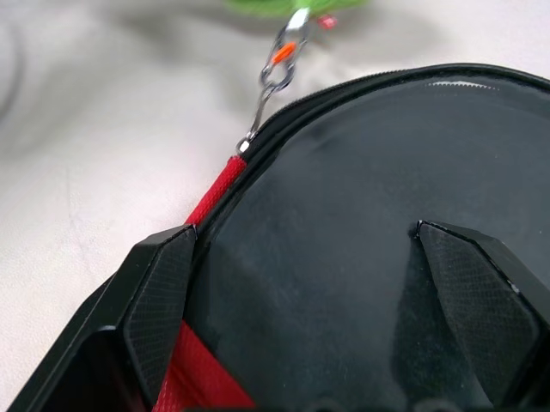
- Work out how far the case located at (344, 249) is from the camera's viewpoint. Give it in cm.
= 10.3
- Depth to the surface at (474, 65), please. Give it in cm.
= 13.7
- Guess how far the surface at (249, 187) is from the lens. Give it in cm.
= 10.8
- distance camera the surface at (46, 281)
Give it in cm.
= 11.5
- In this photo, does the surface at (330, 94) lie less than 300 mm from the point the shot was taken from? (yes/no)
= Yes.
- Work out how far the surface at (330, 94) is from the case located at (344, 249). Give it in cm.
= 5.5
